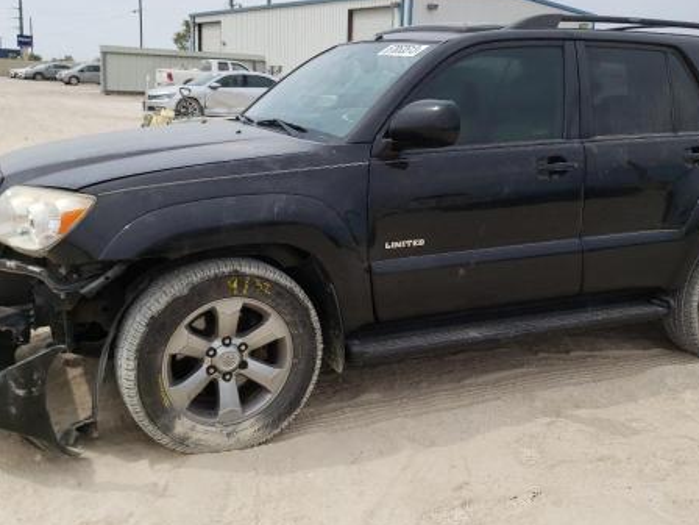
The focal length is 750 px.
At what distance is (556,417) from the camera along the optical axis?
11.6ft

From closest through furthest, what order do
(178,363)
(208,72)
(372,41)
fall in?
1. (178,363)
2. (372,41)
3. (208,72)

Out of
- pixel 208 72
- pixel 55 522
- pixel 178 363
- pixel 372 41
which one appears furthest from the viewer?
pixel 208 72

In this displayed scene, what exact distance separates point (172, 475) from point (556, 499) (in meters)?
1.49

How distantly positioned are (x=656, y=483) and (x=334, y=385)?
160cm

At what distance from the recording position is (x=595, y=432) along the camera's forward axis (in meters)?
3.40

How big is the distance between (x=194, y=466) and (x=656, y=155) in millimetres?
2725

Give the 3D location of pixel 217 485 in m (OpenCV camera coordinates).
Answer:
(-0.50, 0.85, 2.95)

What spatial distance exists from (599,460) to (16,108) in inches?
965

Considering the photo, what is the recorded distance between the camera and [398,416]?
3.53 meters

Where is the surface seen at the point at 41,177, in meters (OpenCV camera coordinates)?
(-1.22, -0.34, 3.05)

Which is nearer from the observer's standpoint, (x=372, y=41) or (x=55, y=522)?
(x=55, y=522)

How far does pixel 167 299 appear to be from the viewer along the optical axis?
117 inches

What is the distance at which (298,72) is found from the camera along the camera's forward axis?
14.3 ft

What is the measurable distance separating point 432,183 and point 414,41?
86 cm

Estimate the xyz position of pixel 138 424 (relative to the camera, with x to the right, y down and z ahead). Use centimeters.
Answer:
(-85, 65, 311)

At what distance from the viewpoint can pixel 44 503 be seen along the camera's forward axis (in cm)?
283

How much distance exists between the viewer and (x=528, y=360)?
13.7 ft

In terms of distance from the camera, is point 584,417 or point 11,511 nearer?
point 11,511

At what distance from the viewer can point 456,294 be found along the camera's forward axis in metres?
3.45

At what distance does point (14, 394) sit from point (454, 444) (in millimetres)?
1774

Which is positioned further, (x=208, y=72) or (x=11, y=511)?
(x=208, y=72)

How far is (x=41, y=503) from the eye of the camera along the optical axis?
2.83 metres
